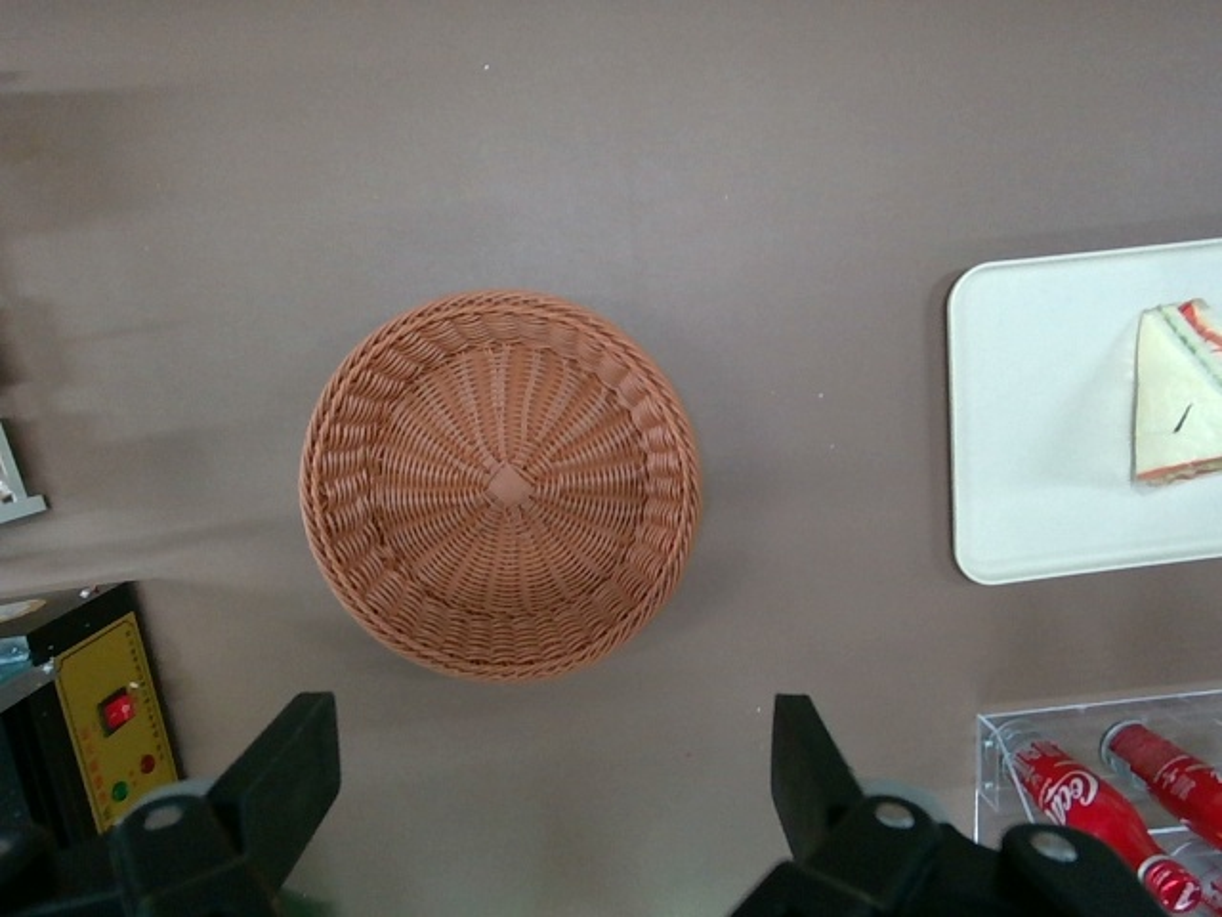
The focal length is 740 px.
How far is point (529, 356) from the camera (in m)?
0.571
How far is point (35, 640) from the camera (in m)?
0.487
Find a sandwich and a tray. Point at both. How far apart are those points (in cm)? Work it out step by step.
Sandwich: pixel (1180, 369), depth ≈ 56.6 cm
Tray: pixel (1032, 419), depth ≈ 61.0 cm
Difference in the image plane ≈ 9.7 cm
Depth difference = 61.0 - 56.6 = 4.4 cm
Straight-line distance = √(difference in the image plane² + depth difference²) = √(9.7² + 4.4²) = 10.7 cm
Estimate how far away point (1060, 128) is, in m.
0.574
